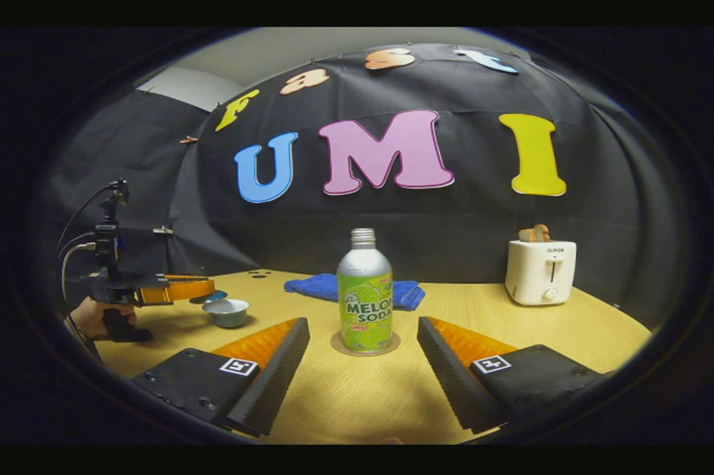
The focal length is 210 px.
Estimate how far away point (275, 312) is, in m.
0.386
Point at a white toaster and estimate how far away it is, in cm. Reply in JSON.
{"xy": [531, 274], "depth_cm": 28.6}
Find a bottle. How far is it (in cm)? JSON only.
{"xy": [364, 274], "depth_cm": 23.7}
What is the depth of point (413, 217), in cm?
53.3
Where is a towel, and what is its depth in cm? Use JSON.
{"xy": [316, 286], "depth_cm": 49.9}
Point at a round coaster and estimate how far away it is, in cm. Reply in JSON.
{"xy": [337, 342], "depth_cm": 28.0}
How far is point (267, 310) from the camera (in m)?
0.397
